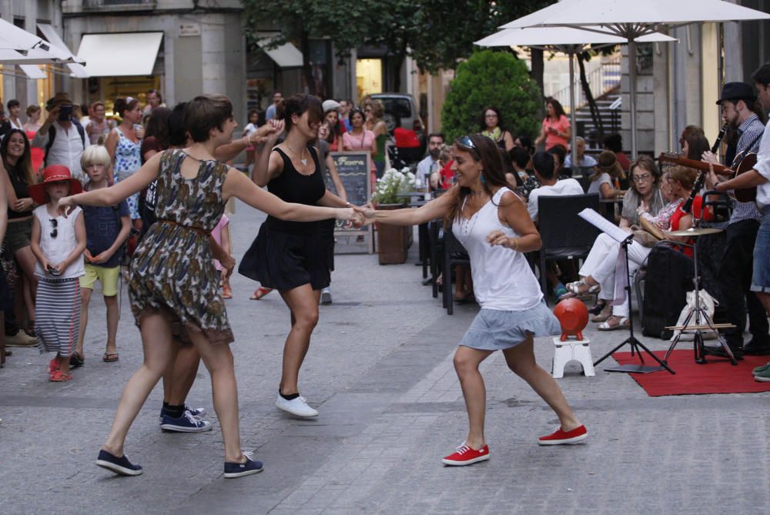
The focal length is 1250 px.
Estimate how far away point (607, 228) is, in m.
7.906
